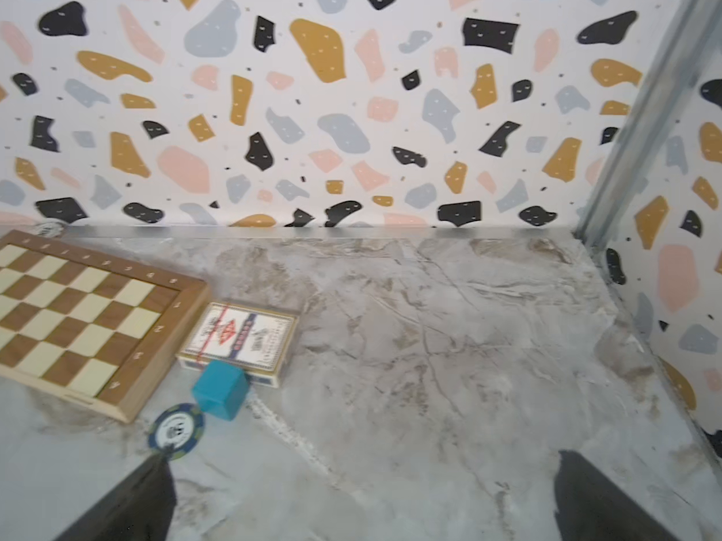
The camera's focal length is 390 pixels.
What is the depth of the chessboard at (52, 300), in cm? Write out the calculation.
True size ≈ 13.9 cm
Edge pixels: (22, 383), (73, 245)
Apparent size = √((73 - 22)² + (383 - 245)²) = 147 px
Distance = focal length × true size / apparent size = 390 × 13.9 / 147 = 36.9 cm
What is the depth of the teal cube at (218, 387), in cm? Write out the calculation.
True size ≈ 3.8 cm
Edge pixels: (198, 378), (243, 400)
Apparent size = √((243 - 198)² + (400 - 378)²) = 50 px
Distance = focal length × true size / apparent size = 390 × 3.8 / 50 = 29.6 cm
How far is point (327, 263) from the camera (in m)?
0.435
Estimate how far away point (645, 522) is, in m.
0.069
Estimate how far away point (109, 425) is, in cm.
30.5
